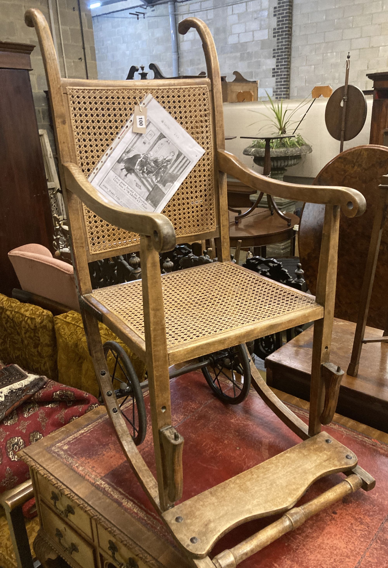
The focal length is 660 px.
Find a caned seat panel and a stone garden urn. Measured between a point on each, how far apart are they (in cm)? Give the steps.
Caned seat panel: pixel (205, 301), depth ≈ 168.9 cm
Stone garden urn: pixel (278, 158), depth ≈ 473.4 cm
Gap across the image ≈ 110.7 cm
Depth gap = 473.4 − 168.9 = 304.5 cm
Straight-line distance = √(gap across the image² + depth gap²) = √(110.7² + 304.5²) = 324.0 cm
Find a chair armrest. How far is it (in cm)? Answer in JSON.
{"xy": [294, 189], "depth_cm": 162.7}
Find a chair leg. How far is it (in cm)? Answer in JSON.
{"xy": [158, 377], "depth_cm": 141.5}
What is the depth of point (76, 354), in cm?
231.7
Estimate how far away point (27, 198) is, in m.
3.550
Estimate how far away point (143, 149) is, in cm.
180.8
